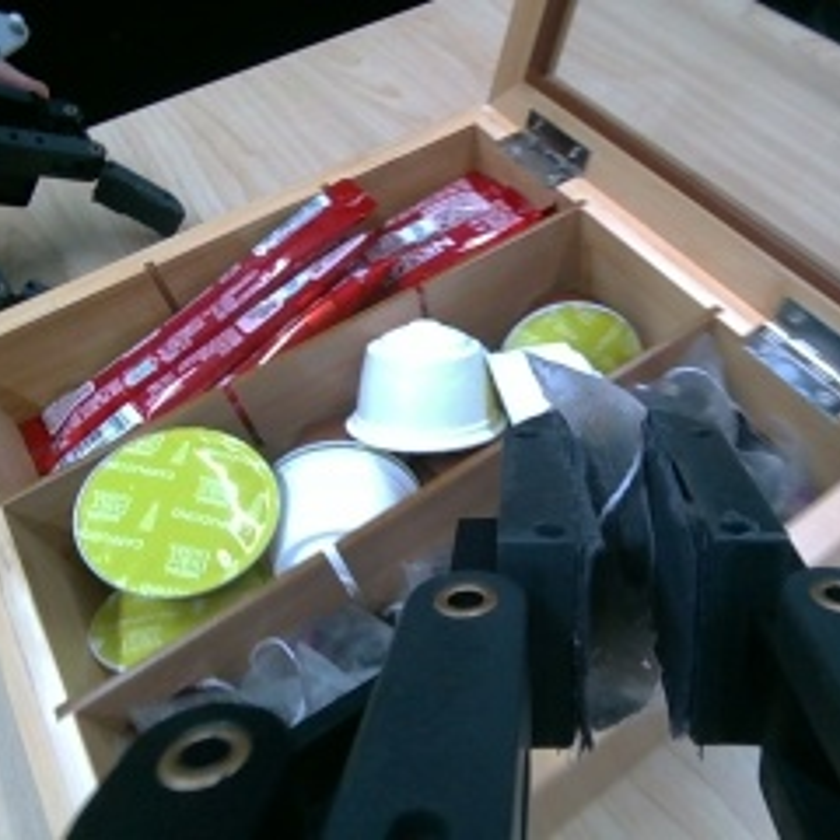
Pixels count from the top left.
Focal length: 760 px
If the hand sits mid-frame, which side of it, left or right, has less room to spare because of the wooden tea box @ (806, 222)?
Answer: right
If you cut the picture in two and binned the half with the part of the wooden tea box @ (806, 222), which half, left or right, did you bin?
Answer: right
